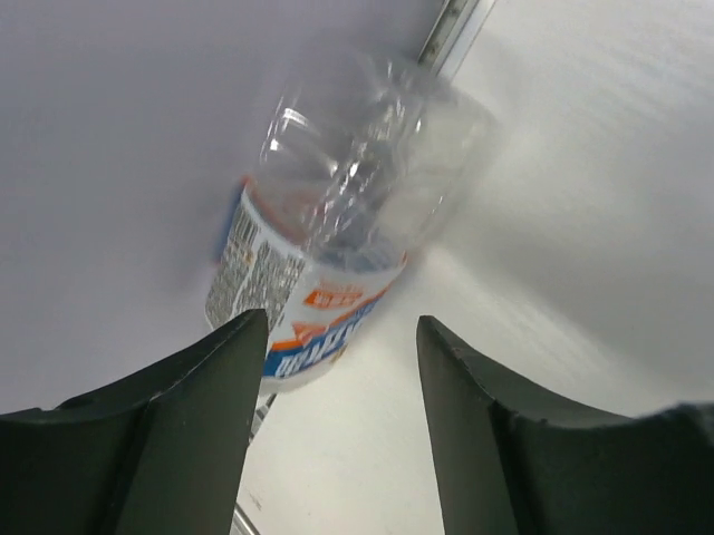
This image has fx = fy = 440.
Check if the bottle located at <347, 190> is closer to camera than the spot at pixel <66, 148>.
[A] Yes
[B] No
[B] No
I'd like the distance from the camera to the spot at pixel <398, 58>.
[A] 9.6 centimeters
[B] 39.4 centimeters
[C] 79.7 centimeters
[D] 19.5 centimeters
[D] 19.5 centimeters
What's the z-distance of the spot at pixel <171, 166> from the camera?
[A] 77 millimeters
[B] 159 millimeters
[B] 159 millimeters
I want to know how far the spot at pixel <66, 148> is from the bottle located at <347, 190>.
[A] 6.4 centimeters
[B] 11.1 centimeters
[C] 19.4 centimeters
[B] 11.1 centimeters
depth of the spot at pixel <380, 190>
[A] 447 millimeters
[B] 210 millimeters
[B] 210 millimeters
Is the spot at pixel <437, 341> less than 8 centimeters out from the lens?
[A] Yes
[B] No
[B] No
